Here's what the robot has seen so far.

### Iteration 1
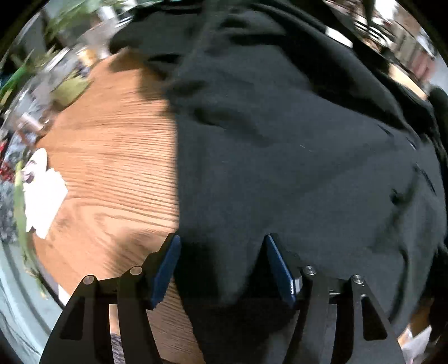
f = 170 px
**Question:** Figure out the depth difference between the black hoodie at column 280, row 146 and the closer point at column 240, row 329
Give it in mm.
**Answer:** 37mm

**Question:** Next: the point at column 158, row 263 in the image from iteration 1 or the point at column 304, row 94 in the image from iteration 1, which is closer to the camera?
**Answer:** the point at column 158, row 263 in the image from iteration 1

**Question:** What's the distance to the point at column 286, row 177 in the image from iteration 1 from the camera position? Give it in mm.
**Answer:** 129mm


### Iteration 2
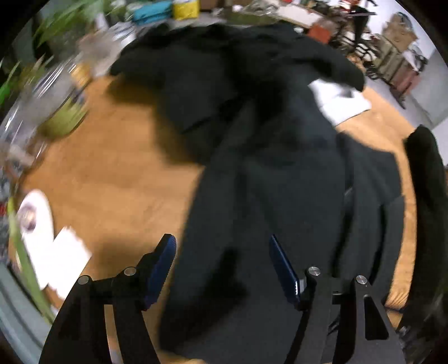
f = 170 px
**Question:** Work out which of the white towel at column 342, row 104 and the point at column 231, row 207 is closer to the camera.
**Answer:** the point at column 231, row 207

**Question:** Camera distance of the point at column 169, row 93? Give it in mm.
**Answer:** 183mm

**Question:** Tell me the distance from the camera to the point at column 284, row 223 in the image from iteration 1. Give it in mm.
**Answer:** 121mm

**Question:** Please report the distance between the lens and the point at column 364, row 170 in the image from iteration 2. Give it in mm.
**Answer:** 181mm


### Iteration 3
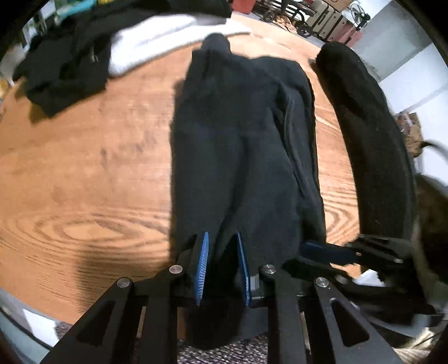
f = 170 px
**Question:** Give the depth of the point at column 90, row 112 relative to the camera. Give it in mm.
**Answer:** 155mm

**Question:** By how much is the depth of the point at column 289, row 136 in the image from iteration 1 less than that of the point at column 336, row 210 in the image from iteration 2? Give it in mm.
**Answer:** 26mm

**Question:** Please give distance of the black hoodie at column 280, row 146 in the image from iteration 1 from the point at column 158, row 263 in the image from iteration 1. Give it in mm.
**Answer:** 126mm

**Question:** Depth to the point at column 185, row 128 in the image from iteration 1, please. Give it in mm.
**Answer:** 149mm

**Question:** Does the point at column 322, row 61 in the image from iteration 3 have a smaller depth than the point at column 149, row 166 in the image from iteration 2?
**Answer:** no

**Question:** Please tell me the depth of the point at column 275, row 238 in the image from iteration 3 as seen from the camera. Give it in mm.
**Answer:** 149mm

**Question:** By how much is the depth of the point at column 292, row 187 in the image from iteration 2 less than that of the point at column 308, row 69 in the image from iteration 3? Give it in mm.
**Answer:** 99mm

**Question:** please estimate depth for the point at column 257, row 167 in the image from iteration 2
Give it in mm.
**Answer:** 175mm

